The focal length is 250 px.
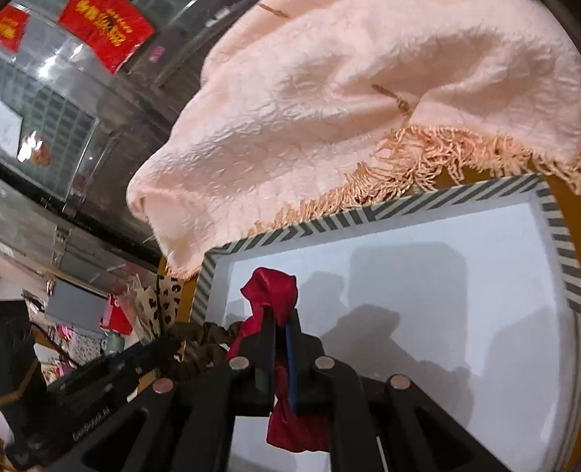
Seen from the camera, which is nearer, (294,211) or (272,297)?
(272,297)

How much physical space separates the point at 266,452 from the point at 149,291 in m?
0.173

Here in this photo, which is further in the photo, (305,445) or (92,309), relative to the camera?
(92,309)

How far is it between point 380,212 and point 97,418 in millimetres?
232

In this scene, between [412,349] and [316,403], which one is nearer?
[316,403]

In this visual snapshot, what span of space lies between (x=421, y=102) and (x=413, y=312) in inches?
8.02

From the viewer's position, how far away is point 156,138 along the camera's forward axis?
1.961 ft

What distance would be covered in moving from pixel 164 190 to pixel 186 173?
0.074 metres

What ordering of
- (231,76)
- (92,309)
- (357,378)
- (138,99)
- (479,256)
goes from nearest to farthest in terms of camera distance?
(357,378), (479,256), (231,76), (138,99), (92,309)

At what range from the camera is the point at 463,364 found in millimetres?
114

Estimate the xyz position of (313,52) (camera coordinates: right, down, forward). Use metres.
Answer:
(0.028, -0.200, 0.209)

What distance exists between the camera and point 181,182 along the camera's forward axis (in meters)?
0.320

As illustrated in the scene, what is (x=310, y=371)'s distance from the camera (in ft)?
0.244

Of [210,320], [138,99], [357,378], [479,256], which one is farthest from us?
[138,99]

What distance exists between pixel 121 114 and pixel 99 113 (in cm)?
8.0

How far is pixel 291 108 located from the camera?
216 millimetres

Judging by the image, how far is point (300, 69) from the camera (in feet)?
0.688

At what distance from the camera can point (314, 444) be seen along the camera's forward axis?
91 mm

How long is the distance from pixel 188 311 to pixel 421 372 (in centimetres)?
28.4

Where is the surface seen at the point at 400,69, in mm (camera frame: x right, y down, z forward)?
(104, -155, 170)

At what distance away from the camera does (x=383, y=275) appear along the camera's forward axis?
0.583ft

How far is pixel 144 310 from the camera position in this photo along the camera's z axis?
0.162 meters

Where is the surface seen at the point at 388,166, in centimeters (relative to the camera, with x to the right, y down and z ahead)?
(9.6, -6.8, 21.7)
